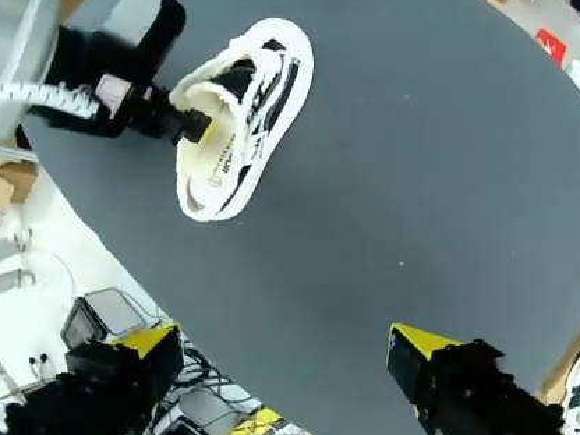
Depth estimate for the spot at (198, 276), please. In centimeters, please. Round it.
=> Looks like 35 centimeters.
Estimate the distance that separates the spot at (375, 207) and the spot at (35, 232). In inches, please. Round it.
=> Estimated: 79 inches.
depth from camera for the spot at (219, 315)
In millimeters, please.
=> 347 millimeters.
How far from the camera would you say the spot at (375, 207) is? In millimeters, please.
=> Approximately 323 millimeters.
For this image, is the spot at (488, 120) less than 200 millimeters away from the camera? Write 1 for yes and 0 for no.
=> 0
